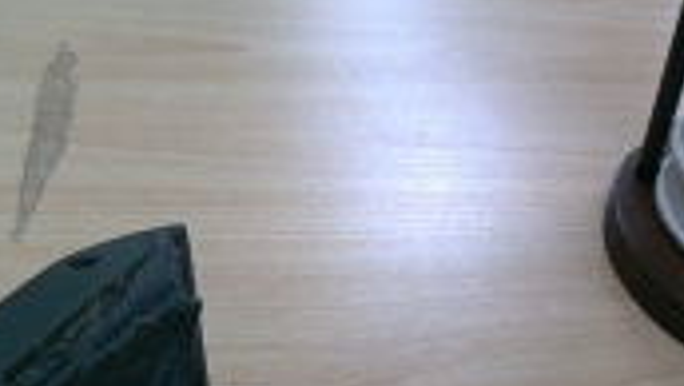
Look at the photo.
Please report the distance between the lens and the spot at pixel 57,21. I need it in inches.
around 12.0 in
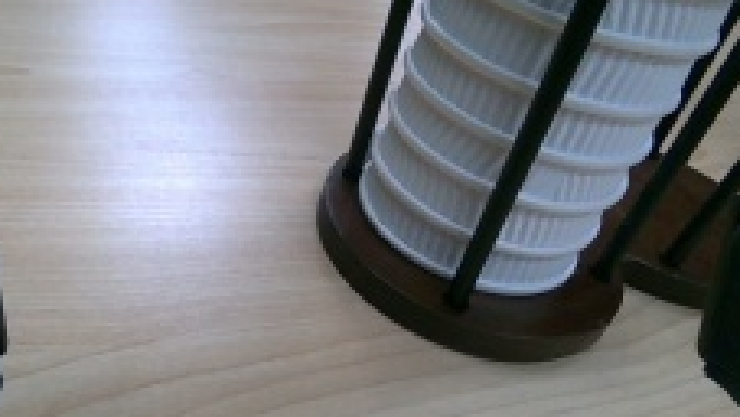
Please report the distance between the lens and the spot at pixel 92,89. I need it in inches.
around 10.9 in
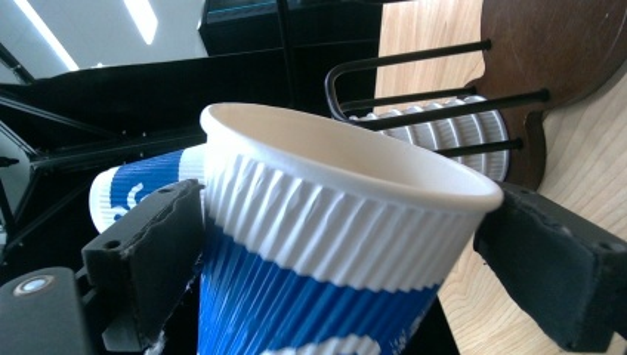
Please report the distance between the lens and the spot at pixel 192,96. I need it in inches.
around 52.6 in
